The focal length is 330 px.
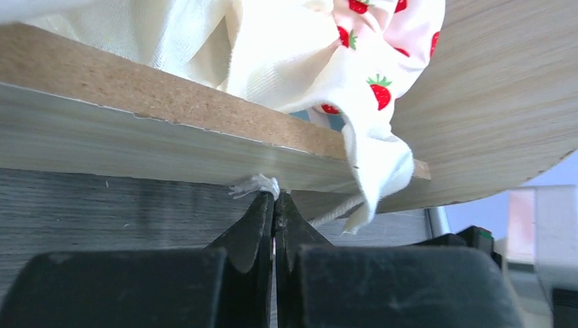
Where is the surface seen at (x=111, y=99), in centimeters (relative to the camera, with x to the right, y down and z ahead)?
(-3.6, -1.3, 6.5)

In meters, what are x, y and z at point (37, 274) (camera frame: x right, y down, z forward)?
(-0.025, 0.011, 0.032)

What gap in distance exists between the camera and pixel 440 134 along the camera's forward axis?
9.92 inches

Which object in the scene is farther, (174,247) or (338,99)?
(174,247)

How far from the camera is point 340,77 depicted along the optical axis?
124mm

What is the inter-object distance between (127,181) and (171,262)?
0.575 feet

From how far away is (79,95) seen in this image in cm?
6.0

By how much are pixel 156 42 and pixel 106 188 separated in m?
0.118

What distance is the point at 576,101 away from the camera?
20.4 cm

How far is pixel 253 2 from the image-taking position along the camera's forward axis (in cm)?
10.7

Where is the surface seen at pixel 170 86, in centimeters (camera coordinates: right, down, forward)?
(-2.8, -1.8, 7.7)

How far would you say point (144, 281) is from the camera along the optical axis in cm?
3.1

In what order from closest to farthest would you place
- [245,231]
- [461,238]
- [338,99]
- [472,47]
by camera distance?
[245,231] → [338,99] → [461,238] → [472,47]

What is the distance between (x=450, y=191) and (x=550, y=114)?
7.7 centimetres

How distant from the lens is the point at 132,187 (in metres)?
0.189

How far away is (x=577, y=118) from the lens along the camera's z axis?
20.2 centimetres

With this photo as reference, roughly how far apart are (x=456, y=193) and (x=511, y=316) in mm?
230

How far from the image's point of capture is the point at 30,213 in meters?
0.147

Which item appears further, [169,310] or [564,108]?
[564,108]

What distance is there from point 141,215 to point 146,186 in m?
0.018

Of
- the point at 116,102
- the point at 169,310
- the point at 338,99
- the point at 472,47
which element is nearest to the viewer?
the point at 169,310

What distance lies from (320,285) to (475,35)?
0.270 m

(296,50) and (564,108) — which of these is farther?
(564,108)
